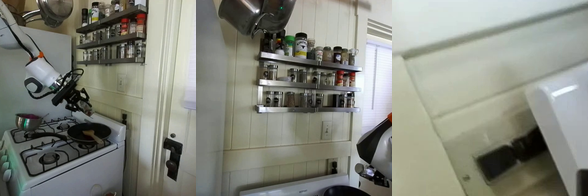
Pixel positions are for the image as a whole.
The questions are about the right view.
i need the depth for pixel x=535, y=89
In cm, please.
About 41.9cm from the camera.
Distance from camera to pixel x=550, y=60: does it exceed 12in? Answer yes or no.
yes
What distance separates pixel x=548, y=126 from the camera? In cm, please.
42.0cm from the camera.
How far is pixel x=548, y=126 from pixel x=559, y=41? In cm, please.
I'd say 16.4cm.
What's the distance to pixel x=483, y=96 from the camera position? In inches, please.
Looks like 18.9in.
